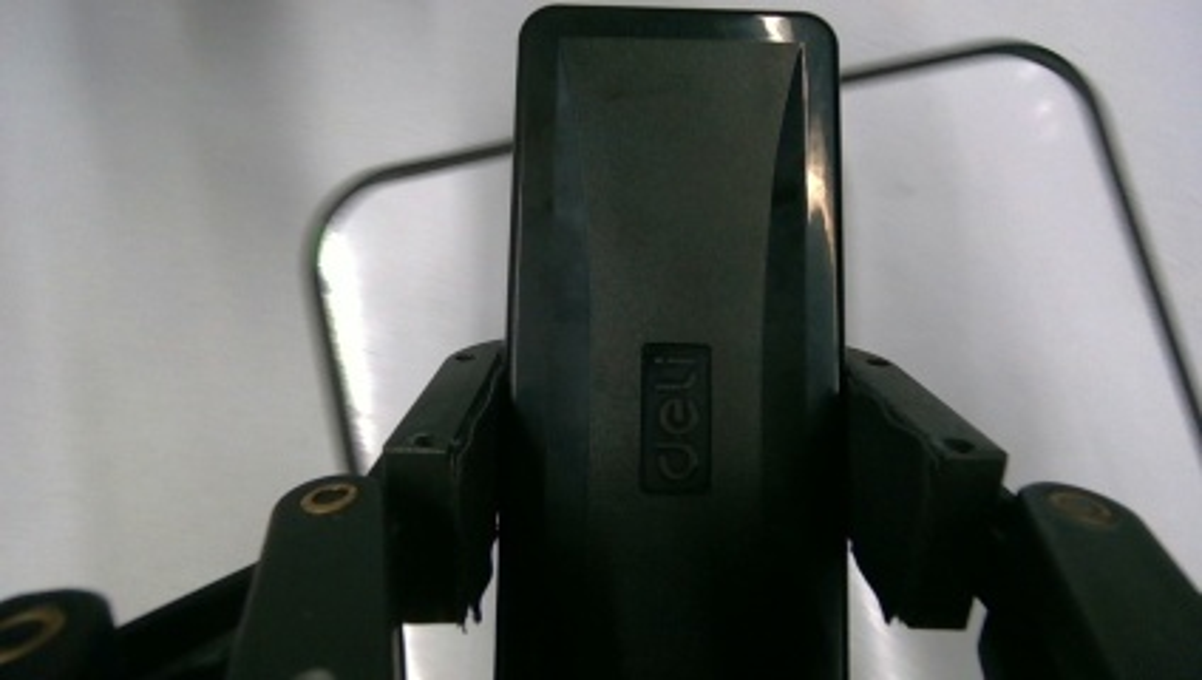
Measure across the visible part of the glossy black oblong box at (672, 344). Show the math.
Physical span ≈ 4.3 cm
Endpoints: (508, 344), (840, 344)
Span in the image = 840 - 508 = 332 px
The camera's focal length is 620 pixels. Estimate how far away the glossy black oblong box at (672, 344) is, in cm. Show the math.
Distance = focal length · physical span / span in the image = 620 · 4.3 / 332 = 8.0 cm
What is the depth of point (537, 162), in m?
0.082
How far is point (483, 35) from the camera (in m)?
0.127
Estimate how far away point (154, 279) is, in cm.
11.9
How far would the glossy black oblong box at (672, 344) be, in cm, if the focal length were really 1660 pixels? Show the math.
Distance = focal length · physical span / span in the image = 1660 · 4.3 / 332 = 21.5 cm
